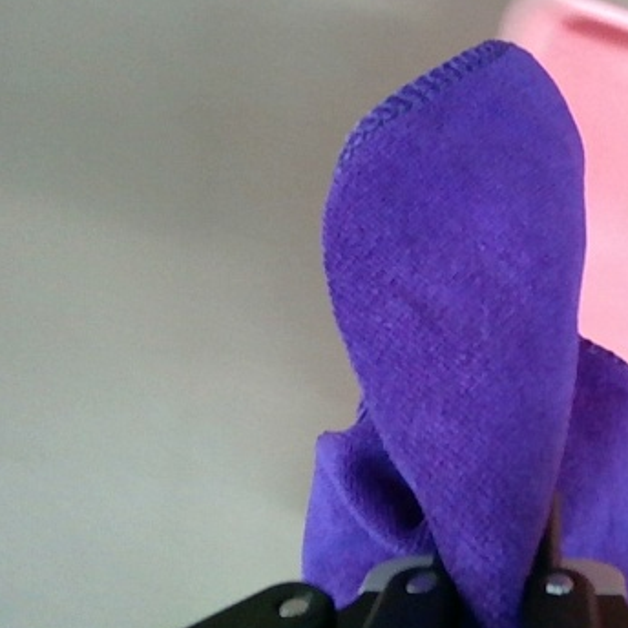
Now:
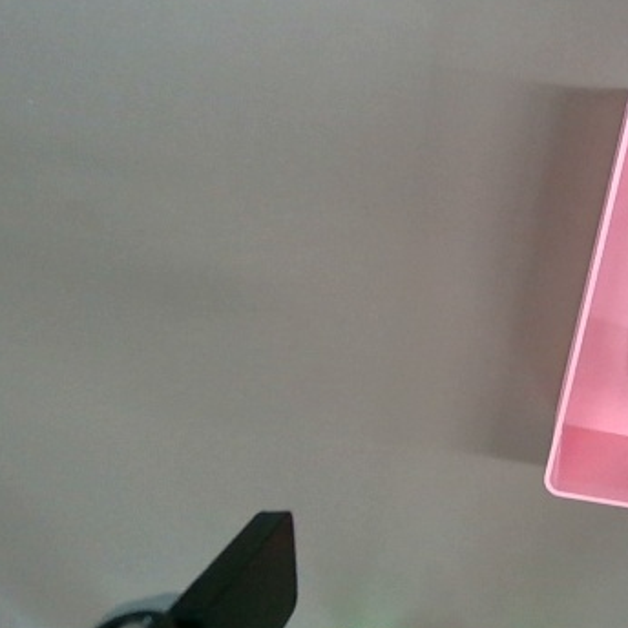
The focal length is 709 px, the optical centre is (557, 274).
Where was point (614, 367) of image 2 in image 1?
hidden
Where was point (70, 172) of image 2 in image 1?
out of view
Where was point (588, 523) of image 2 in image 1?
hidden
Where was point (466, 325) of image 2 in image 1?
[287, 353]
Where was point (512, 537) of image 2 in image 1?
hidden
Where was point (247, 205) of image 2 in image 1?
out of view
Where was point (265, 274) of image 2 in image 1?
out of view
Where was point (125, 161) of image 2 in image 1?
out of view
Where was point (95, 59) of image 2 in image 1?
out of view
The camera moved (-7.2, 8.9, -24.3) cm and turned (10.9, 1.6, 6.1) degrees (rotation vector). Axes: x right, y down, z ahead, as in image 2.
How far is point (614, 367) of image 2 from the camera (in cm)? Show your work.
Match in image 1: hidden, so can't triangulate
Depth by eye ≈ 62.7 cm
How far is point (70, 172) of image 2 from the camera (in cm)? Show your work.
Match in image 1: out of view, so can't triangulate
Depth by eye ≈ 57.0 cm
